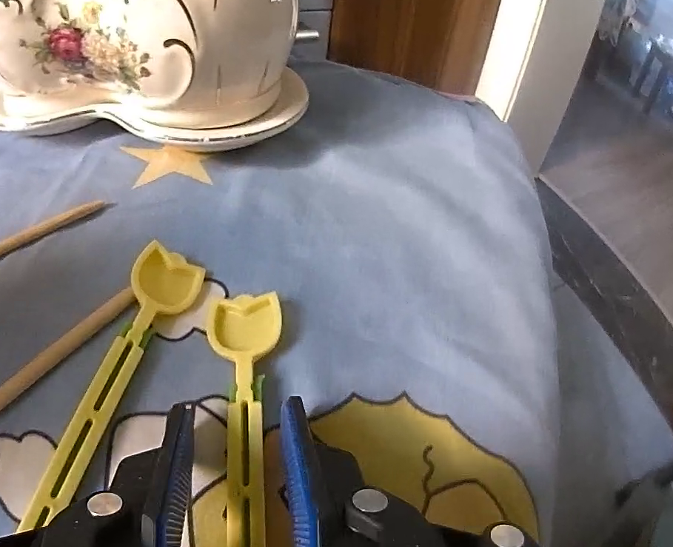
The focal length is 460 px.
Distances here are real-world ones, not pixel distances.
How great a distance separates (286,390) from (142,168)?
0.13m

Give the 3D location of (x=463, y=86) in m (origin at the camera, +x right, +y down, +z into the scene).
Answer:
(0.315, -0.434, 0.987)

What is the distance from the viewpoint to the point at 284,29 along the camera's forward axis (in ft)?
0.57

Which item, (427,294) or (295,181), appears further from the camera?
(295,181)

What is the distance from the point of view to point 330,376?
0.471ft

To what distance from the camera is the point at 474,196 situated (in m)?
0.22

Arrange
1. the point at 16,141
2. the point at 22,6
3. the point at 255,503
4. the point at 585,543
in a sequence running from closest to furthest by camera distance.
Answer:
1. the point at 255,503
2. the point at 22,6
3. the point at 16,141
4. the point at 585,543

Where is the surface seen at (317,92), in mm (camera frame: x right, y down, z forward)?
(-8, -106, 254)

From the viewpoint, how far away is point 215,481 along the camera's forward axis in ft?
0.38

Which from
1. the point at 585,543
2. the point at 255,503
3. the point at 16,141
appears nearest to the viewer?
the point at 255,503

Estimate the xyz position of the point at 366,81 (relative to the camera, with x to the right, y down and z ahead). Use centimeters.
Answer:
(2.3, -12.0, 27.0)

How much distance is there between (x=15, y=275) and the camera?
0.473ft

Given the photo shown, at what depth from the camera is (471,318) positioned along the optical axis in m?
0.17

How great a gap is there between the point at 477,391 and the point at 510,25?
0.97 m

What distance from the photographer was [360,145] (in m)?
0.23

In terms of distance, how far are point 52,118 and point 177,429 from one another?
0.572ft

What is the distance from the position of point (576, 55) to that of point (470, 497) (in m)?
1.17

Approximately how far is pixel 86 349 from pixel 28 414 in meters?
0.03

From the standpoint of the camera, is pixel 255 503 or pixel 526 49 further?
pixel 526 49

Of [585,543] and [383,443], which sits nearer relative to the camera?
[383,443]

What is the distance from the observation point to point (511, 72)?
0.90m

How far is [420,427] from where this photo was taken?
137 millimetres

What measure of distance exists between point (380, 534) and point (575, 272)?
3.608ft
